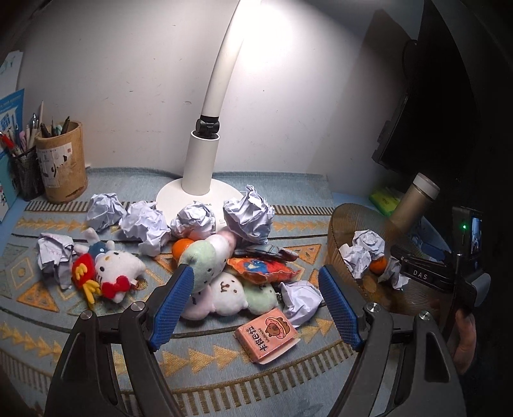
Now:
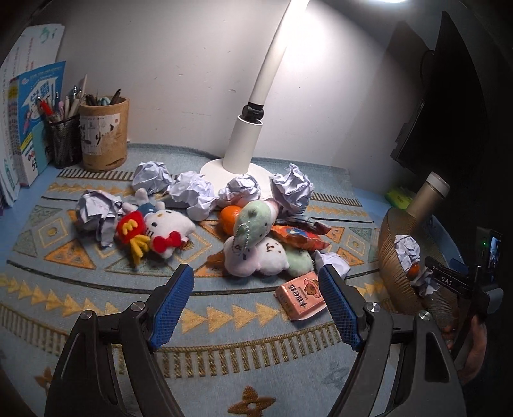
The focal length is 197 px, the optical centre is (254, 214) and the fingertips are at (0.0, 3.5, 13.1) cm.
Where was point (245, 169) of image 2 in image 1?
[206, 188]
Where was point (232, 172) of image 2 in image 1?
[191, 194]
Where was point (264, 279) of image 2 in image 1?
[222, 319]
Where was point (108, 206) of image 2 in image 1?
[60, 250]
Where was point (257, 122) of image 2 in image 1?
[213, 136]
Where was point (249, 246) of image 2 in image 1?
[198, 290]
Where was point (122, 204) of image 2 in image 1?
[74, 247]
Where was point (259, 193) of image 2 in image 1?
[212, 222]
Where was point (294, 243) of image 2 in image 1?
[252, 280]
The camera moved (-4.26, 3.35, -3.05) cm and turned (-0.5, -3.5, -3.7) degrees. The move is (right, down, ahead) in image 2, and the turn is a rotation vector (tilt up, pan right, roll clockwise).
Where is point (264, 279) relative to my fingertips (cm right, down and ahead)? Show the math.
Match in image 1: (222, 319)
Lens distortion: too large to triangulate
Depth by eye ~ 22.9 cm
Right of the camera ~ 1.2 cm
Down from the camera ~ 7.8 cm
From the fingertips = (right, down, depth) - fingertips = (1.2, 7.8, 22.9) - (0.0, 3.5, 13.1) = (1.2, 4.3, 9.8) cm
Between the fingers? no
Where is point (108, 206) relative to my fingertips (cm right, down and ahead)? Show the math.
Match in image 1: (60, 250)
Lens distortion: too large to triangulate
Depth by eye ~ 17.8 cm
Right of the camera ~ -16.5 cm
Down from the camera ~ -0.8 cm
From the fingertips = (right, down, depth) - fingertips = (-16.5, -0.8, 17.8) - (0.0, 3.5, 13.1) = (-16.5, -4.3, 4.7) cm
Between the fingers? no
